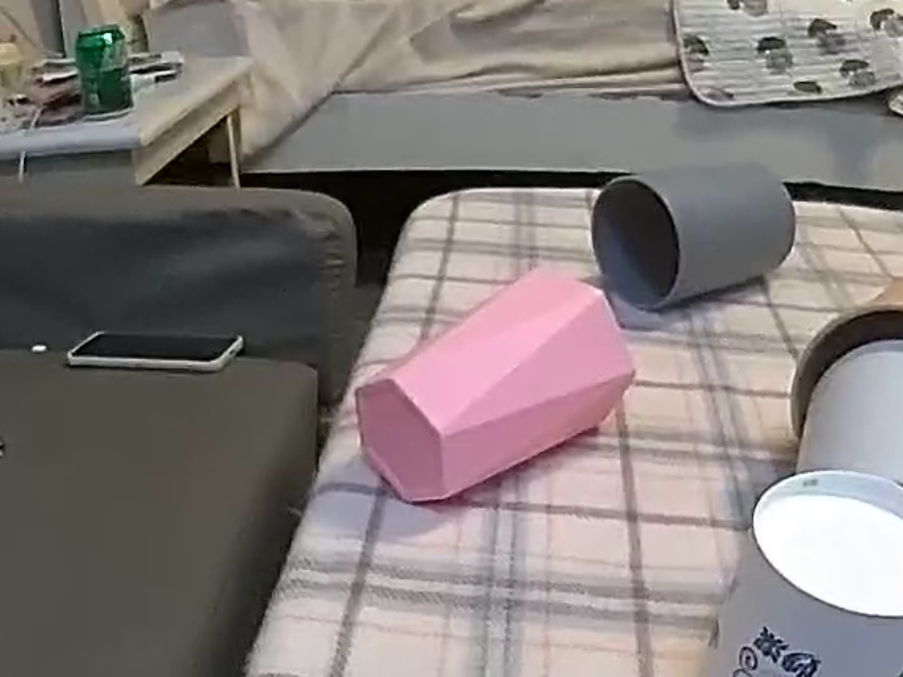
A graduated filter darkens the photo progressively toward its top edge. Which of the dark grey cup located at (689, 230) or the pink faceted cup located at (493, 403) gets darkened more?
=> The dark grey cup
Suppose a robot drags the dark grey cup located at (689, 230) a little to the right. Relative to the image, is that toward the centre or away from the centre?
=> Away from the centre
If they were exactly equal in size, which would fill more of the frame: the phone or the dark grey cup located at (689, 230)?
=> The dark grey cup
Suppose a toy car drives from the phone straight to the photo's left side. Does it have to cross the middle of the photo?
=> No
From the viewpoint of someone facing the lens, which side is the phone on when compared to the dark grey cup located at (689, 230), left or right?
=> Right
